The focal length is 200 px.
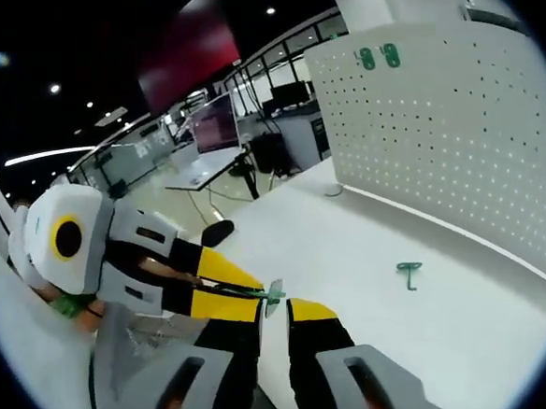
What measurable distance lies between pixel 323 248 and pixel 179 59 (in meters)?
0.779

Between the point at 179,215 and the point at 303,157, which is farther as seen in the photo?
the point at 179,215

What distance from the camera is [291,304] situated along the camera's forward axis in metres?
0.095

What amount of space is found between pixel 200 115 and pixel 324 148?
1805 mm

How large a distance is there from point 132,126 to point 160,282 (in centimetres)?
658.1

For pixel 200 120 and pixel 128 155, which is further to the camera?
pixel 128 155

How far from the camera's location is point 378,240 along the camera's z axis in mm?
330

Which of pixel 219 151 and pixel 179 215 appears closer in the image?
pixel 219 151

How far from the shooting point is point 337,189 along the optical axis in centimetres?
51.8

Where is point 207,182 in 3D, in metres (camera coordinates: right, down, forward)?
(-0.219, -0.073, 0.630)

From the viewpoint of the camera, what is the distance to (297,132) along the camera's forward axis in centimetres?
228.5

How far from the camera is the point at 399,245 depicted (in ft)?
0.981

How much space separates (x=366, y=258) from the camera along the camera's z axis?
1.007ft

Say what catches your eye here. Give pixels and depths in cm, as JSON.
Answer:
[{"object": "white table", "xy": [393, 350], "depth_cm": 16.2}, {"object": "hook", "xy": [271, 295], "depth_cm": 11.9}]

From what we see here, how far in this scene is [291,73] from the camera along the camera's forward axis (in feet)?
12.694

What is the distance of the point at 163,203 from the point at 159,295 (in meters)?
4.053

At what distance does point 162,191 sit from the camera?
413.3 cm

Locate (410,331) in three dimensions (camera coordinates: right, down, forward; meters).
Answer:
(0.182, 0.168, 0.171)
